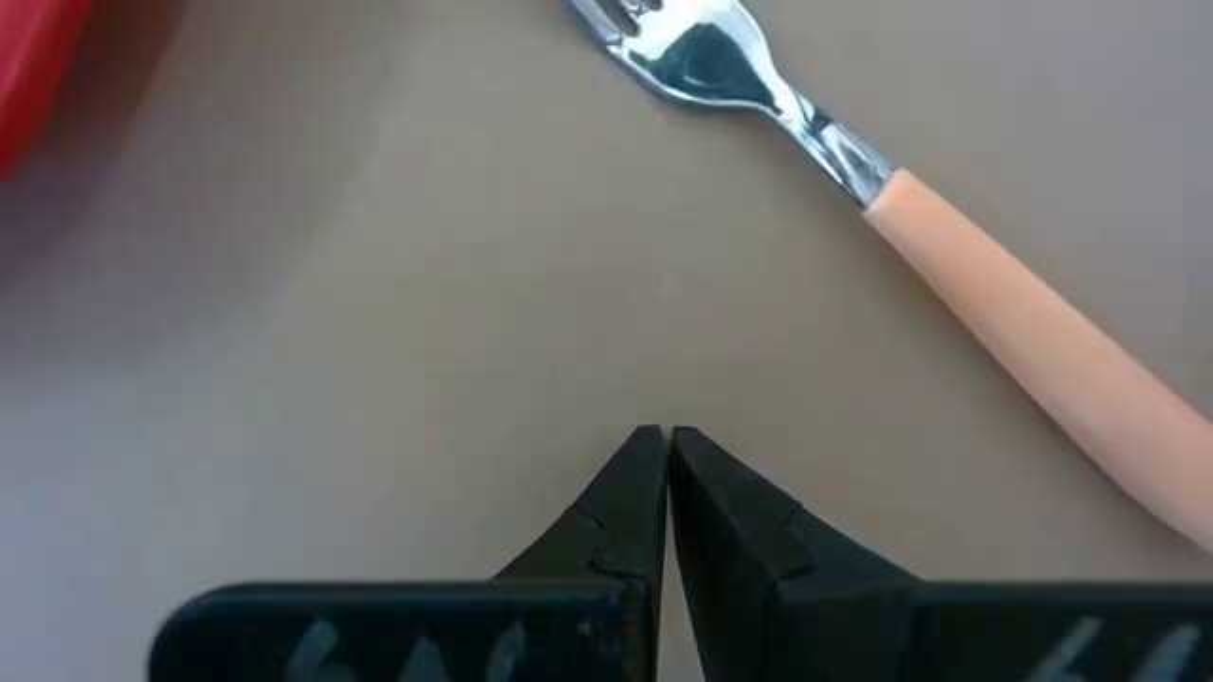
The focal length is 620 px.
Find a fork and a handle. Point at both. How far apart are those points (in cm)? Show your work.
Fork: pixel (688, 44), depth ≈ 10.0 cm
Handle: pixel (1130, 423), depth ≈ 10.7 cm
Offset in the image plane ≈ 10.1 cm
Depth offset = 10.7 - 10.0 = 0.7 cm
Straight-line distance = sqrt(offset in the image plane^2 + depth offset^2) = sqrt(10.1^2 + 0.7^2) = 10.1 cm
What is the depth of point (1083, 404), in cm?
10.7
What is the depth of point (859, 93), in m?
0.107
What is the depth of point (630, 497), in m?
0.076
